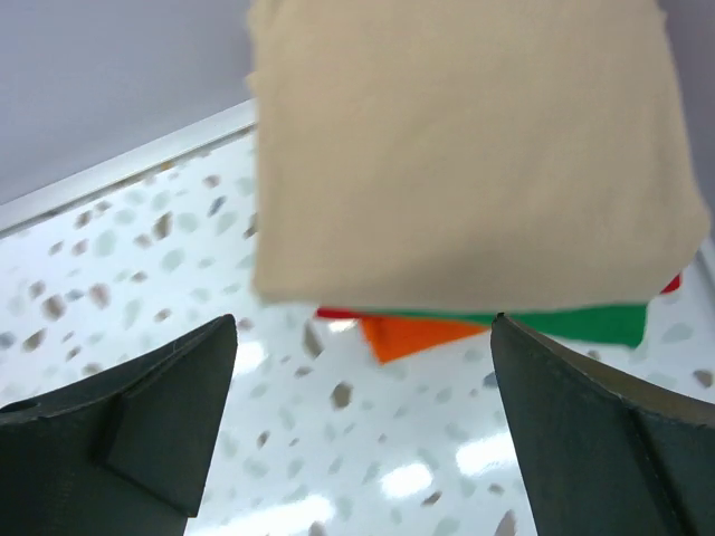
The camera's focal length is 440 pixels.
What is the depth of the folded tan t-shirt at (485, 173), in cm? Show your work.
Physical span ≈ 23.4 cm
Opposite edges: (258, 173), (693, 173)
Apparent span = 693 - 258 = 435 px
Distance from the camera = focal length * physical span / apparent span = 440 * 23.4 / 435 = 23.7 cm
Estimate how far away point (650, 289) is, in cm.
22.2
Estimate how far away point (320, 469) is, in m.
0.318
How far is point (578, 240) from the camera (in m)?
0.224
